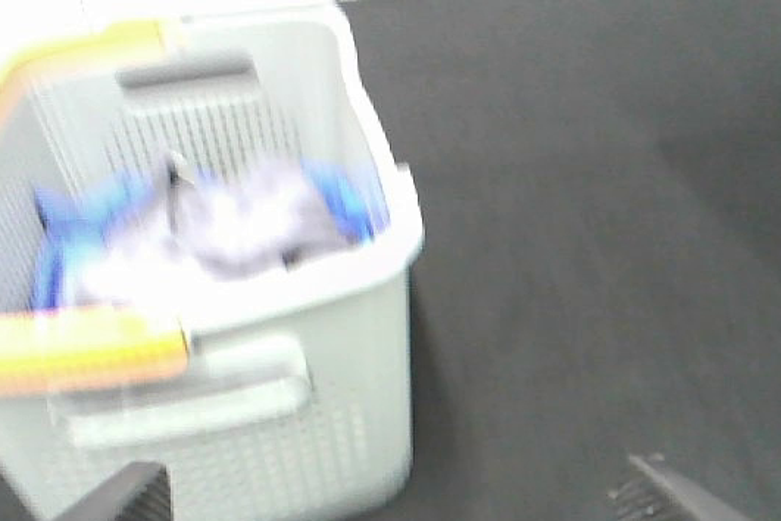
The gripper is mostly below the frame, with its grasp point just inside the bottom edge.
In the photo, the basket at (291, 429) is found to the left of the gripper.
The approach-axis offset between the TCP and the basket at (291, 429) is 24.1 cm.
